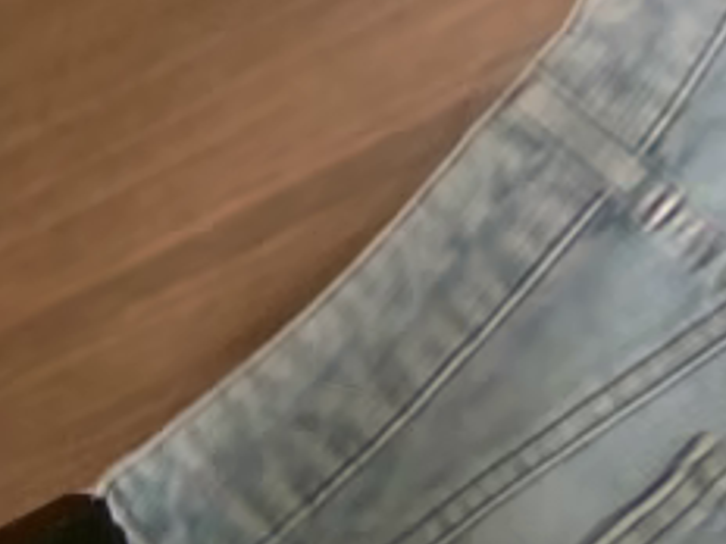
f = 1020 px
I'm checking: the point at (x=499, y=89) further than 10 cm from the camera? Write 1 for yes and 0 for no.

1

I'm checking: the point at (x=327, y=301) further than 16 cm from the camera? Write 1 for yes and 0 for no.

1

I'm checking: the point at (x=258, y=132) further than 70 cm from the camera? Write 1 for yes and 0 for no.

0

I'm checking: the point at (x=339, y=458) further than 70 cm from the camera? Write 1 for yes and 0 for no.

0

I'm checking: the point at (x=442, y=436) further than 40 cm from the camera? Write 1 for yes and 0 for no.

0

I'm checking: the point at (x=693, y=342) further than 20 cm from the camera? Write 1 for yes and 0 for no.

1

